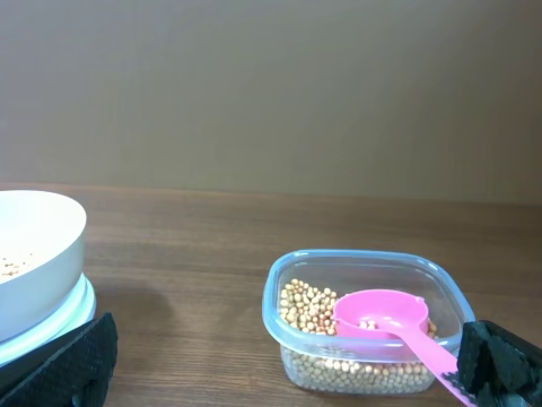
Q1. Quick one: depth of pixel column 298, row 198? Tell me briefly.
A1. Close to 24.2 inches.

Q2. Say how far pixel column 281, row 364 is from pixel column 241, row 159. Tell me briefly.
A2. I'd say 14.6 inches.

Q3. Verify: pixel column 281, row 364 has smaller depth from the camera than pixel column 426, row 233.
A3. Yes.

Q4. I'm trying to figure out if pixel column 463, row 45 or pixel column 95, row 305 is closer to the camera. Which? Tell me briefly.
A4. Pixel column 95, row 305 is nearer the lens.

